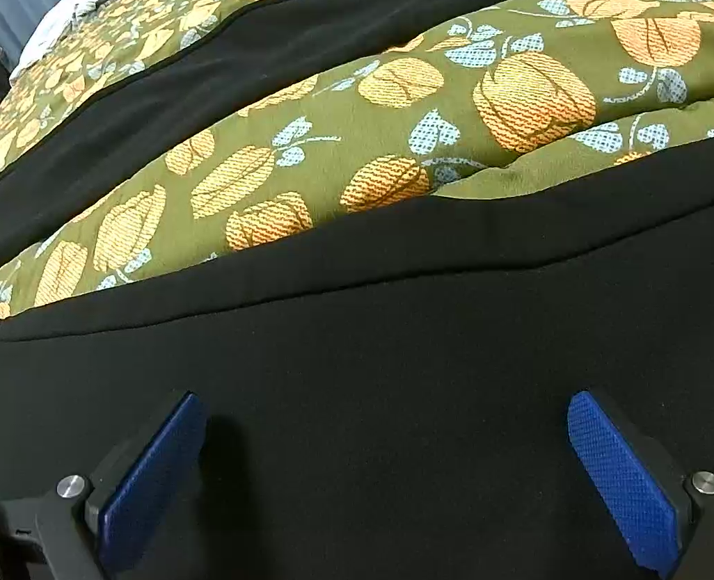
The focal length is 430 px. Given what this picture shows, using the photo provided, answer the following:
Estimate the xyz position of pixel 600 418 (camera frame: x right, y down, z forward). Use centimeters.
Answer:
(5.3, 2.9, 8.0)

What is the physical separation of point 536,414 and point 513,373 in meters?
0.012

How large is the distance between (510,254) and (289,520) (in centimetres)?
9.5

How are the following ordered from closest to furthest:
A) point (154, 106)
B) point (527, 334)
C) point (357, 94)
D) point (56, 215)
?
point (527, 334)
point (357, 94)
point (56, 215)
point (154, 106)

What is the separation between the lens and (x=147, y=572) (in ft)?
0.305

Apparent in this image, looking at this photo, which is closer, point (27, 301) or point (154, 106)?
point (27, 301)

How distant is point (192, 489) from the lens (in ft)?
0.348

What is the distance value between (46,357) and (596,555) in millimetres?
210

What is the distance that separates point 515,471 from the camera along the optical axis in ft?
0.292

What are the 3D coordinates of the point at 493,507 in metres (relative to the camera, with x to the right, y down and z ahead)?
(0.031, 0.051, 0.086)

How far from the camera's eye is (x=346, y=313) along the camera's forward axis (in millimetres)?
123

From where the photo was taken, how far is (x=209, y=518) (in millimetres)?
101

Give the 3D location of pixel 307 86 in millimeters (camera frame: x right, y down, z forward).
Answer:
(-26, -101, 196)

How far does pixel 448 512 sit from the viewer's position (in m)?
0.088

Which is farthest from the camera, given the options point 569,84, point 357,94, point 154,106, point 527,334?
point 154,106

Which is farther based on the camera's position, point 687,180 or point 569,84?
point 569,84

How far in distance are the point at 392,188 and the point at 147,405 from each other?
0.111 m

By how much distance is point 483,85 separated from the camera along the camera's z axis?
0.484ft

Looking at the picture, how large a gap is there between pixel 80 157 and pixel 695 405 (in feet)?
1.178

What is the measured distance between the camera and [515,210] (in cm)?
12.5

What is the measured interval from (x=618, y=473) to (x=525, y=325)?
47 millimetres

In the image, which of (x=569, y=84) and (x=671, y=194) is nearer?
(x=671, y=194)

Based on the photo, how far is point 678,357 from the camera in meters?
0.088
